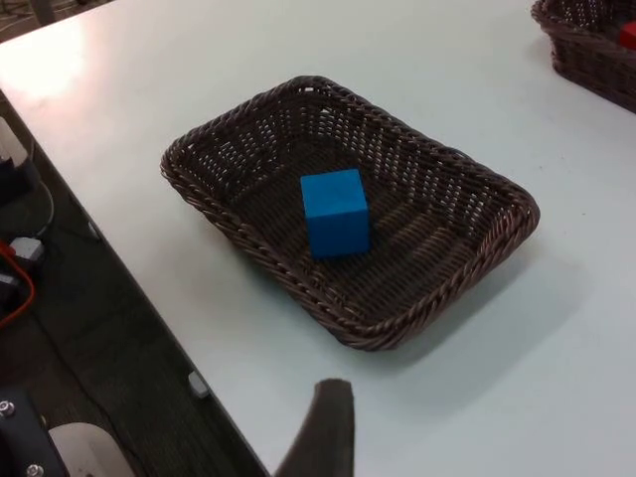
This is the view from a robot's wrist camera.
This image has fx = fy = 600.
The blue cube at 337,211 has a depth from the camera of 47.4cm.
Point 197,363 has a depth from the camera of 46.3cm.
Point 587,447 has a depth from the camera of 39.6cm.
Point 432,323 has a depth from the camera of 47.0cm.
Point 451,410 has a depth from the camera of 42.0cm.
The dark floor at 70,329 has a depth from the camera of 143.9cm.
